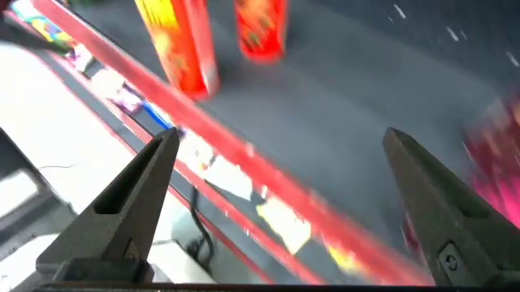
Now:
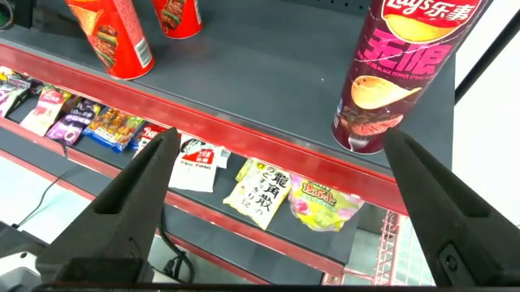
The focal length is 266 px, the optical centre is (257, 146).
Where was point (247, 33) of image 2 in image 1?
[328, 64]
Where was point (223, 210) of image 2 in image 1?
[255, 221]
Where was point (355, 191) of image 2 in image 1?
out of view
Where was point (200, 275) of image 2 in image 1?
[217, 258]
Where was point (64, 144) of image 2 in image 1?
[123, 111]
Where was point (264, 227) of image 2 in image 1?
[293, 251]
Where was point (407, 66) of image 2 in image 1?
out of view
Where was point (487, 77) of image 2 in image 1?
out of view
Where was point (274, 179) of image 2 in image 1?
hidden
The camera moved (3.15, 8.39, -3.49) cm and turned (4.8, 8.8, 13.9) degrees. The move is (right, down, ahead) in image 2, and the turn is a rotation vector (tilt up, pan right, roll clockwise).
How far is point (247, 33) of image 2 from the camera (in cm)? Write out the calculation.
Same point in image 1: (328, 64)
Lens distortion: small
Corrected for the turn = (328, 64) rotated by (-4.8, -8.8, -13.9) degrees = (267, 80)
Shift in y = 80 - 33 = 47 px
Pixels from centre = 80 - 146 = -66 px
Depth = (focal length * move down - pixels from centre * move ahead) / shift = (266 * 8.39 - (-66) * (-3.49)) / 47 = (2231.74 - 230.34) / 47 = 2001.4 / 47 = 42.6 cm
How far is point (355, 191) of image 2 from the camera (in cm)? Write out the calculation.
Same point in image 1: out of view, so can't triangulate
Depth by eye ~ 29.6 cm
